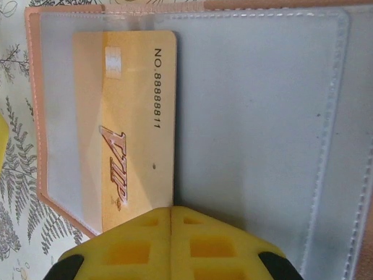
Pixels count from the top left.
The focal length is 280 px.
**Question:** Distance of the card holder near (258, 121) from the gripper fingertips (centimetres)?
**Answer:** 4.4

